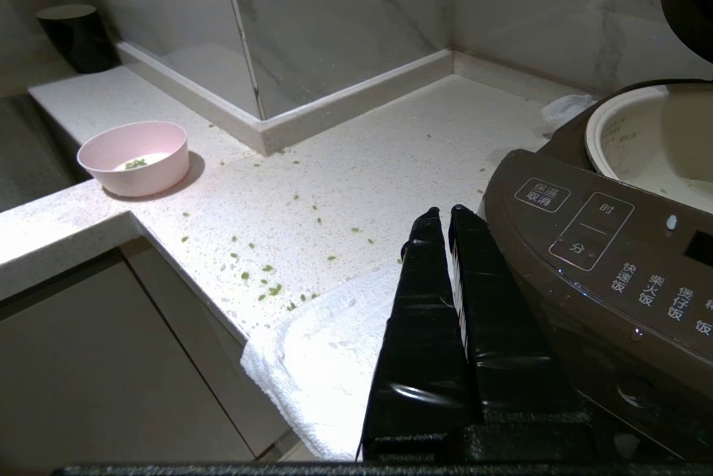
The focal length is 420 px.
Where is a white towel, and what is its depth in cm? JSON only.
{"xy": [309, 359], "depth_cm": 34.4}
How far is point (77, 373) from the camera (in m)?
0.562
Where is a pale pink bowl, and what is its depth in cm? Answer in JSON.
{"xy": [150, 141], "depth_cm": 56.3}
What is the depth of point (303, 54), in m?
0.565
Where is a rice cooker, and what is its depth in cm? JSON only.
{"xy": [664, 217], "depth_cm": 17.5}
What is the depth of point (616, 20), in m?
0.587
